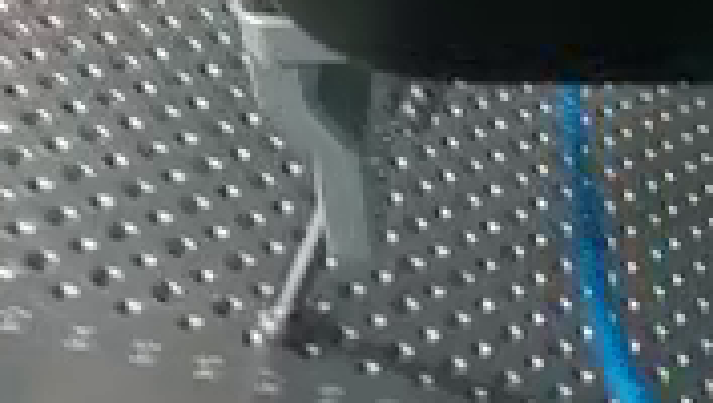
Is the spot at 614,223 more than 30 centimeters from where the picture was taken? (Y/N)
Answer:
Y
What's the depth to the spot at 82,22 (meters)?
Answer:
0.486 meters
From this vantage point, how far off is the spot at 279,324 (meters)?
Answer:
0.413 meters
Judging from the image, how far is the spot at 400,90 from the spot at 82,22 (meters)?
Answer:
0.127 meters
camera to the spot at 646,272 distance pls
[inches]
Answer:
18.9 inches
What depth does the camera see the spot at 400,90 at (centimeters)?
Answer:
51.2 centimeters
